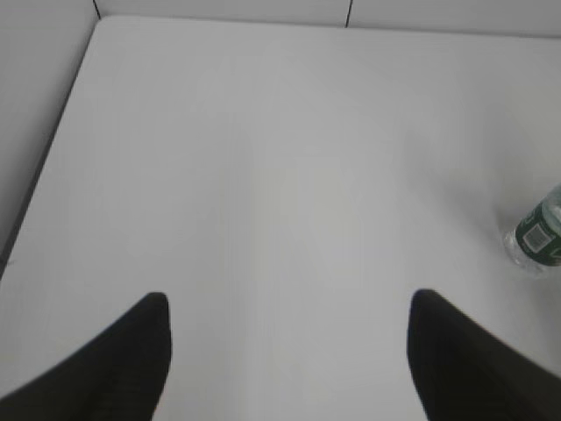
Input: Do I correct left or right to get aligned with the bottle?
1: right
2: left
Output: 1
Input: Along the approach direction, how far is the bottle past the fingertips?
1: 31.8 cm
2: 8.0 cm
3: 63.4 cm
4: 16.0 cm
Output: 1
